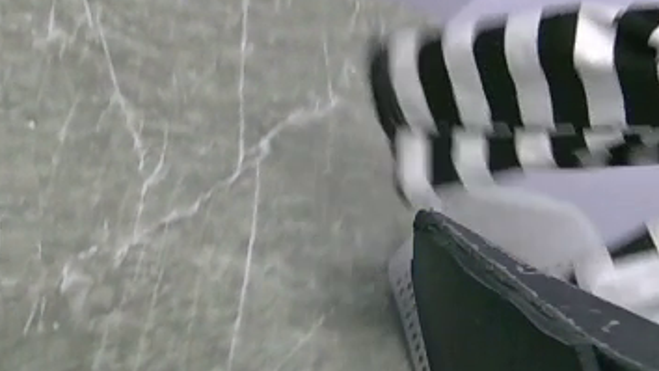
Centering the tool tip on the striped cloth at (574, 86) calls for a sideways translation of 20.2 centimetres right.
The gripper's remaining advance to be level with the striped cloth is 21.0 centimetres.
